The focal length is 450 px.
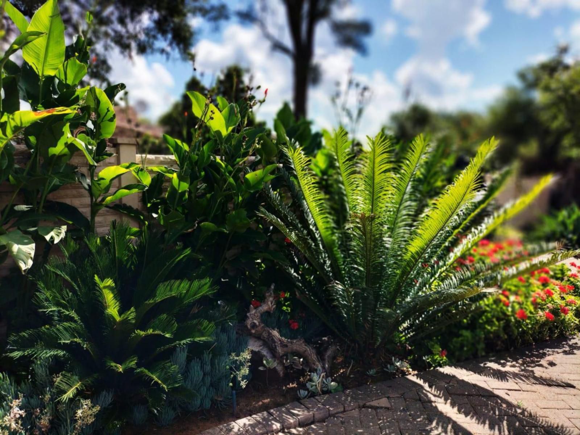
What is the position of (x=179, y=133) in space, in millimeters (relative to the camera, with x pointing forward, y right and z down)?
(8898, -2162, -1644)

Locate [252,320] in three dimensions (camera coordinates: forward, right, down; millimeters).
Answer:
(3736, -306, 845)

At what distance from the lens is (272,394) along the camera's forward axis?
3709 mm

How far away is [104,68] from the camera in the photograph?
7.02m

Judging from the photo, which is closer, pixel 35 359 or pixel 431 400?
pixel 35 359

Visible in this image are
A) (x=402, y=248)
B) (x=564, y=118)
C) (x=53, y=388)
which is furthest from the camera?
(x=564, y=118)

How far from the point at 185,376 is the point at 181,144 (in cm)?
190

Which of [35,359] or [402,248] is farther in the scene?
[402,248]

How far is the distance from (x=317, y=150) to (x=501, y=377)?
3.22m

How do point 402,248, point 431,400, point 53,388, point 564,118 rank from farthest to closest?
point 564,118 → point 402,248 → point 431,400 → point 53,388

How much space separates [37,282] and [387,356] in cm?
305

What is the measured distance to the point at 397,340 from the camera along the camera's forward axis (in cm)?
430

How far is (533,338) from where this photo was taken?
4832 mm

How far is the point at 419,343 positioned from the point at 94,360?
9.74ft

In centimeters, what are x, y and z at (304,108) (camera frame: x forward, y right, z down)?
(1404, 45, -337)

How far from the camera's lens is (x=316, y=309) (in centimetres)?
421

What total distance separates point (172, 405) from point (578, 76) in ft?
45.5

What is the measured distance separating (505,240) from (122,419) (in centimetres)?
961

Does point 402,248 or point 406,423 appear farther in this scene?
point 402,248

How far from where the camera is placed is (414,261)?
4.07 metres

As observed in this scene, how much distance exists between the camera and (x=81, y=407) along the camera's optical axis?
2912mm

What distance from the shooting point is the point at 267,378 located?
3854 millimetres

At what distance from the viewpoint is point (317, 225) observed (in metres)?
4.28
